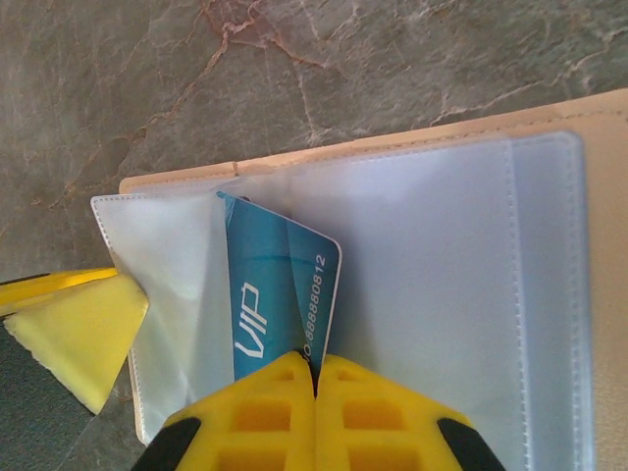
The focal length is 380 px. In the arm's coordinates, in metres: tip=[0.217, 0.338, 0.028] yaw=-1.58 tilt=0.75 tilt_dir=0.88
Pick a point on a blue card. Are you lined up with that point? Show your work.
Blue card: pixel (280, 294)
Where the gripper would land if it went straight down: (347, 361)
Error right in the image ≈ -0.012 m
Error up in the image ≈ 0.019 m
Image right, in the arm's axes = (cos(yaw), sin(yaw)) = (cos(-1.58), sin(-1.58)) = (-0.009, -1.000)
Image up, in the arm's axes = (-sin(yaw), cos(yaw)) = (1.000, -0.009)
Move = error right × image right + error up × image up = -0.012 × (-0.009, -1.000) + 0.019 × (1.000, -0.009) = (0.019, 0.012) m
Goal = tip + move = (0.217, 0.338) + (0.019, 0.012) = (0.236, 0.350) m
Distance to move = √(0.019² + 0.012²) = 0.022 m
Lined up (within 0.02 m)? 0.022 ≥ 0.02, so no
